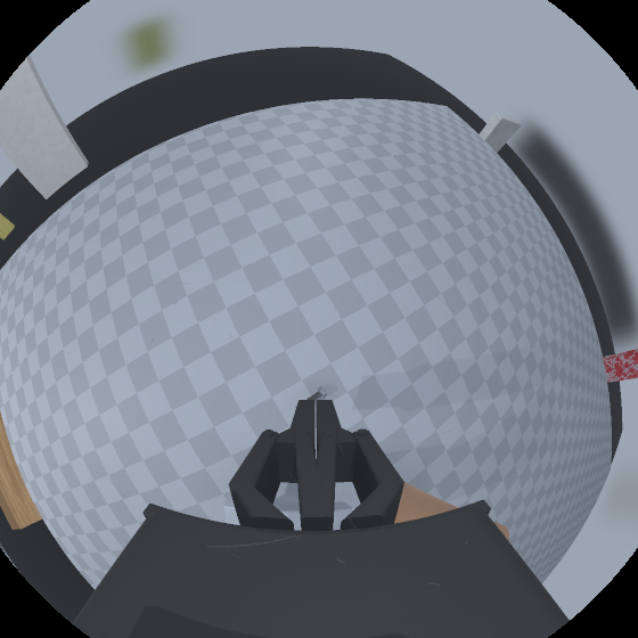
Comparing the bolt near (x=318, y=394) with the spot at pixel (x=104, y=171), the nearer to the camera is the bolt near (x=318, y=394).
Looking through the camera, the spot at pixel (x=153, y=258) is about 18.5 cm away.
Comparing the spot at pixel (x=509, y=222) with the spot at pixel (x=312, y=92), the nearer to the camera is the spot at pixel (x=509, y=222).
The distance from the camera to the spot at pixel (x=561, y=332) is 25.3 cm.
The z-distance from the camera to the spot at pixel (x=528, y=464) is 19.3 cm.
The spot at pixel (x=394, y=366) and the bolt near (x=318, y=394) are 6.9 cm apart.
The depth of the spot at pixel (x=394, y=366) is 19.6 cm.
